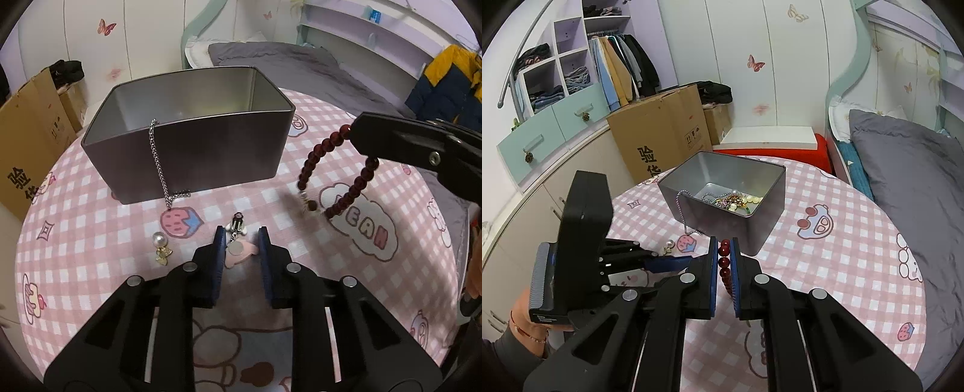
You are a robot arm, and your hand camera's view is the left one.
Depth of the pearl earring located at (161, 247) from the viewer? -> The distance from the camera to the pearl earring located at (161, 247) is 11.4 cm.
What depth would a depth sensor at the camera report for the rectangular metal tin located at (193, 150)? -> The rectangular metal tin located at (193, 150) is at a depth of 11.2 cm.
Let me know the depth of the spot at (303, 251). -> The estimated depth of the spot at (303, 251) from the camera is 12.3 cm.
The spot at (189, 227) or the spot at (260, 27), which one's closer? -> Of the spot at (189, 227) and the spot at (260, 27), the one nearer the lens is the spot at (189, 227).
Which is the closer of the two, the spot at (135, 239) or the spot at (243, 41)? -> In the depth comparison of the spot at (135, 239) and the spot at (243, 41), the closer one is the spot at (135, 239).
How far from the camera would you say the spot at (249, 213) is? -> The spot at (249, 213) appears at a camera distance of 13.9 cm.
Is the spot at (184, 211) out past 7.2 cm from the camera? Write 1 for yes and 0 for no. -> 1
Please estimate how far the pearl earring located at (161, 247) lies from the rectangular metal tin located at (193, 150). -> In the real scene, the pearl earring located at (161, 247) and the rectangular metal tin located at (193, 150) are separated by 6.9 cm, point to point.
